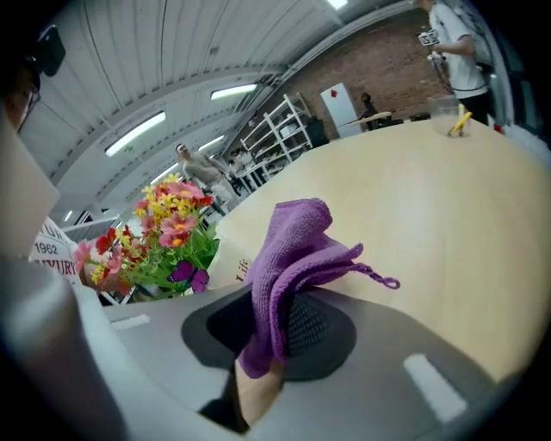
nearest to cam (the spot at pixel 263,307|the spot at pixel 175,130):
The spot at pixel 263,307.
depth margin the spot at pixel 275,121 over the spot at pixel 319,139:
2.8 ft.
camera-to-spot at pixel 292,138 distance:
13.4 ft.
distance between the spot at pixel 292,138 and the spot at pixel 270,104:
4.6 ft.
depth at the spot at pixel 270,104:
11.8 ft.
